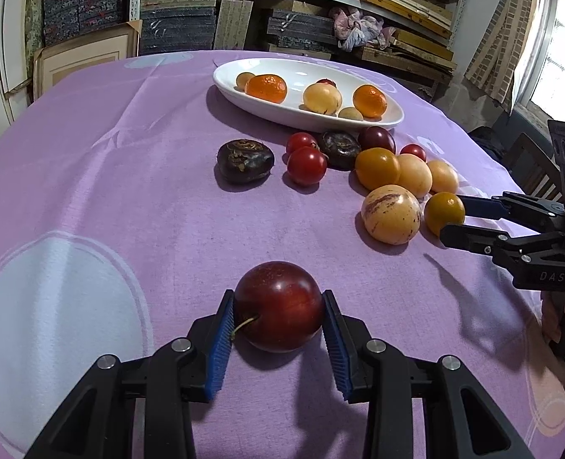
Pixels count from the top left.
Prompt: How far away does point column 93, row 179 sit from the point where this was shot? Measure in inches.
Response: About 6.7 inches

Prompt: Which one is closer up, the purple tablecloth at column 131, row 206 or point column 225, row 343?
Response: Point column 225, row 343

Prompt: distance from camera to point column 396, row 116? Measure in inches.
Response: About 11.3 inches

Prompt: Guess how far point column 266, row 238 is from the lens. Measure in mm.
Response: About 162 millimetres

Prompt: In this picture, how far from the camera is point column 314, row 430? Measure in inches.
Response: About 3.6 inches

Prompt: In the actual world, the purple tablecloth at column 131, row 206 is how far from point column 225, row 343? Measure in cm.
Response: About 12.7 centimetres

